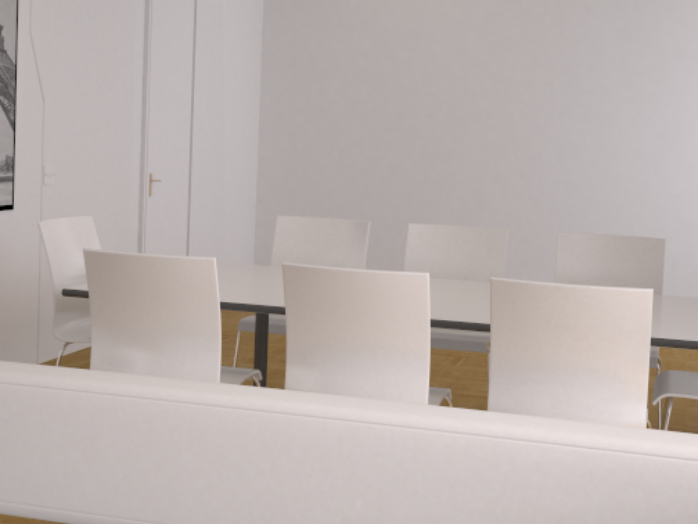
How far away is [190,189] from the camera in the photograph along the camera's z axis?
29.9 ft

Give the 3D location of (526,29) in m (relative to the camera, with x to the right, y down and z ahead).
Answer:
(1.44, -1.88, 9.96)

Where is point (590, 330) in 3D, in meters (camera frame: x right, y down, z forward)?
(0.71, 0.20, 3.69)

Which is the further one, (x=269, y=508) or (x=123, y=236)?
(x=123, y=236)

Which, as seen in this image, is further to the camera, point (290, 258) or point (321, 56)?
point (321, 56)

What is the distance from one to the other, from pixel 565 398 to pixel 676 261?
20.9 ft

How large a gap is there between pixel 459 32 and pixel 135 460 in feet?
27.1

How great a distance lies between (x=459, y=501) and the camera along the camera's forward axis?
2.10 meters

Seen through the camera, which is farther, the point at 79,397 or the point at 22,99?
the point at 22,99

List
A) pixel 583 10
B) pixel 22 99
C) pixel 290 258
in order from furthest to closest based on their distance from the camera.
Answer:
1. pixel 583 10
2. pixel 22 99
3. pixel 290 258

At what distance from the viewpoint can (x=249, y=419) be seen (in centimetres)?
221

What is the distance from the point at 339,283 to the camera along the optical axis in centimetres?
383

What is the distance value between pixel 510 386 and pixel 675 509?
1.80m

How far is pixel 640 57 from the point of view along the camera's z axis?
32.0 feet

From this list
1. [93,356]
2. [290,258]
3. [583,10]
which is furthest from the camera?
[583,10]

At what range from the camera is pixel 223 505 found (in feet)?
7.22

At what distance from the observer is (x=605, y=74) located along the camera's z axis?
387 inches

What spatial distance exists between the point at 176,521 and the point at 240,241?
8.18 m

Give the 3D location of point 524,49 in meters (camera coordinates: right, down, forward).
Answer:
(1.42, -1.73, 9.98)

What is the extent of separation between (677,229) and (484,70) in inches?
78.7

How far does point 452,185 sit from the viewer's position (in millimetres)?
10225

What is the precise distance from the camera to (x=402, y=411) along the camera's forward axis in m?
2.19

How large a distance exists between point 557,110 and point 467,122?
2.41ft
